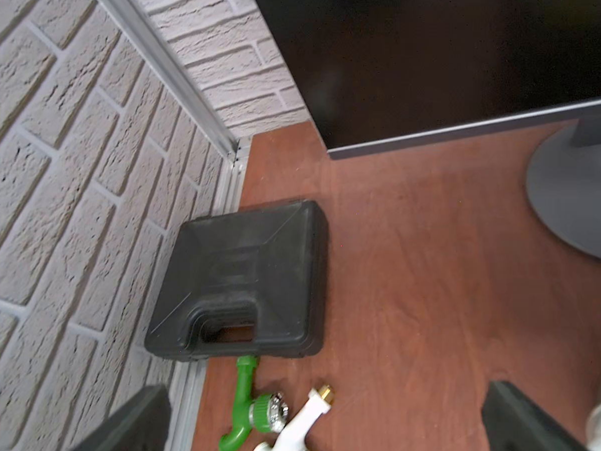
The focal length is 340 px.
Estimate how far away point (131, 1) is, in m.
0.50
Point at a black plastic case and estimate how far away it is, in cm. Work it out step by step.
Position in the image: (248, 260)
Opposite edges: (234, 213), (238, 355)
Apparent span = sqrt((238 - 234)^2 + (355 - 213)^2) = 142 px
Real span ≈ 18.1 cm
Depth = focal length * real span / apparent span = 340 * 18.1 / 142 = 43.3 cm
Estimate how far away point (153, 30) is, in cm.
53.4
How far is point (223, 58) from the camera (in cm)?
58.5
